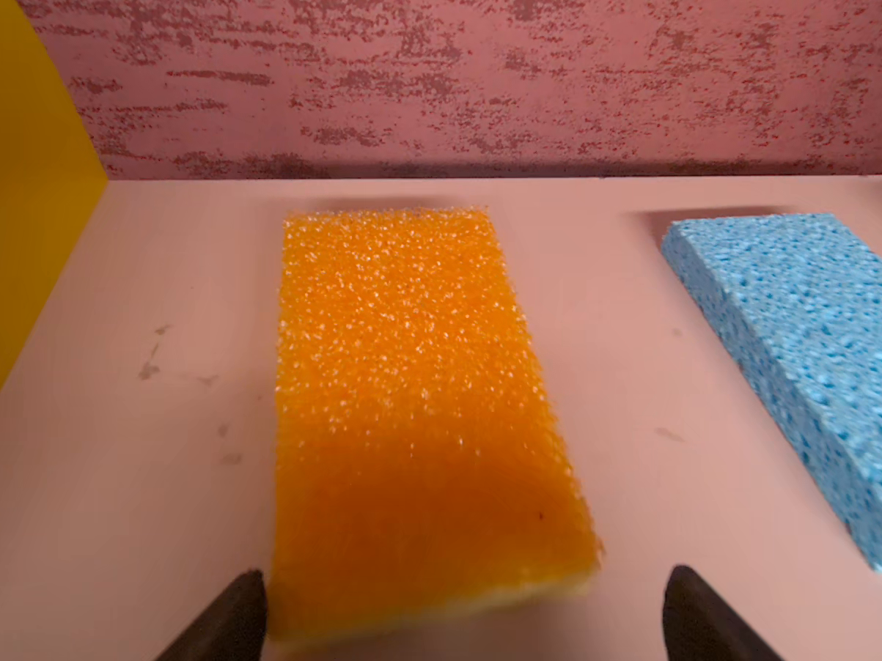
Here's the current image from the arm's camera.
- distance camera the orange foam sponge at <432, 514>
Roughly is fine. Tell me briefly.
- Around 4 in.
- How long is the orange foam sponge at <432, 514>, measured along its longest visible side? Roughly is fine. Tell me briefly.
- Around 4 in, longest side.
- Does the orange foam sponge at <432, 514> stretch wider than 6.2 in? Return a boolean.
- false
